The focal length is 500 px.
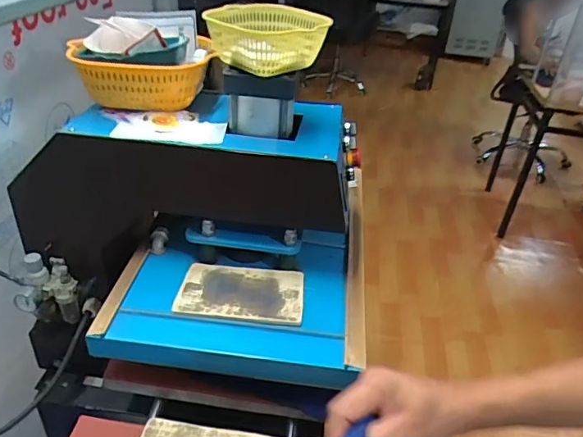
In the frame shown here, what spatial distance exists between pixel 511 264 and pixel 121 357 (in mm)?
1959

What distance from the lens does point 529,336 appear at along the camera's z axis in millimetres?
1970

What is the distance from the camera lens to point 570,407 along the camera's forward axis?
42.6 cm

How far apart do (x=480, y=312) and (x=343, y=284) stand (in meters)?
1.426

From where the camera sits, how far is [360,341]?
74.5 cm

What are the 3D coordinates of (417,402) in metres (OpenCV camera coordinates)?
(0.107, 0.157, 0.425)

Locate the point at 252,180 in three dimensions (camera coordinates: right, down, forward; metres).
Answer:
(-0.062, -0.061, 0.798)

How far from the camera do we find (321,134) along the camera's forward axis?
83.8cm

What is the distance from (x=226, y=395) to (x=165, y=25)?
0.683m

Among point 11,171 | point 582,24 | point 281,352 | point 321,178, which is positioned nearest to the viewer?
point 281,352

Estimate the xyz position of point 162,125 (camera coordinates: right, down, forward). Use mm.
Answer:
(-207, -150, 792)

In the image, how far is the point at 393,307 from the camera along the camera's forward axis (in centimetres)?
202.9

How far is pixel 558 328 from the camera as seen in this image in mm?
2016

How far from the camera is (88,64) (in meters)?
0.778

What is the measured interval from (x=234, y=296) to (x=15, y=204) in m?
0.415

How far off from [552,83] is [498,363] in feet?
3.821

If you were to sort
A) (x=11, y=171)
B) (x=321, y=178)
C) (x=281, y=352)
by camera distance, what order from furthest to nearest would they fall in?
(x=11, y=171) → (x=321, y=178) → (x=281, y=352)

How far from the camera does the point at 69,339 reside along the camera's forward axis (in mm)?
961

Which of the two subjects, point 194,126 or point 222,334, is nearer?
point 222,334

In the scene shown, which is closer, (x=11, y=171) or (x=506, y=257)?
(x=11, y=171)

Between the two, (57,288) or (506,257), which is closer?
(57,288)

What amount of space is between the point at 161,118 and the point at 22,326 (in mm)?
528

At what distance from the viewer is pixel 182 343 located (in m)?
0.713
